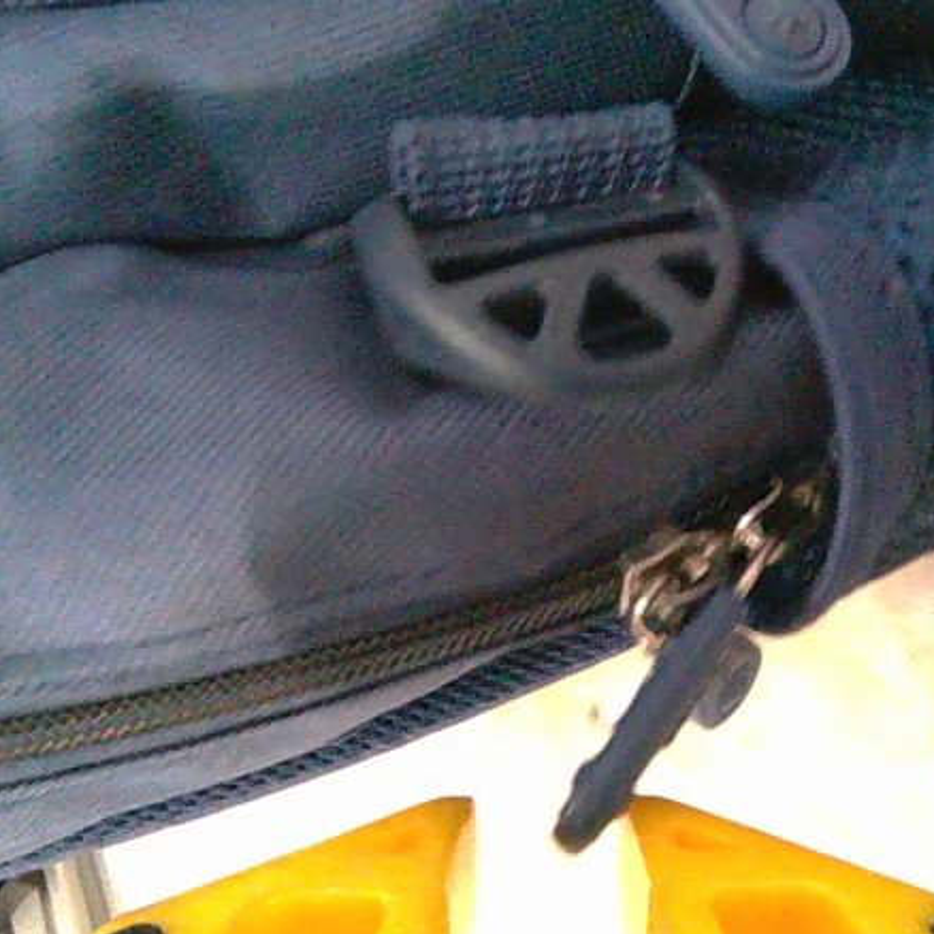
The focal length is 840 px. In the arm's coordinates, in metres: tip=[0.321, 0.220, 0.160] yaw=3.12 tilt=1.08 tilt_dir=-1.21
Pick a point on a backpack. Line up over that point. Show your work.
Backpack: pixel (167, 532)
Going straight down, the gripper lands at: (894, 912)
Error right in the picture ≈ -0.009 m
Error up in the picture ≈ 0.021 m
Picture right, in the arm's axes = (cos(yaw), sin(yaw)) = (cos(3.12), sin(3.12)) = (-1.000, 0.022)
Picture up, in the arm's axes = (-sin(yaw), cos(yaw)) = (-0.022, -1.000)
Move = error right × picture right + error up × picture up = -0.009 × (-1.000, 0.022) + 0.021 × (-0.022, -1.000) = (0.009, -0.021) m
Goal = tip + move = (0.321, 0.220) + (0.009, -0.021) = (0.330, 0.199) m
Distance to move = √(0.009² + (-0.021)²) = 0.023 m
Lined up before the move (within 0.02 m)? 0.023 ≥ 0.02, so no
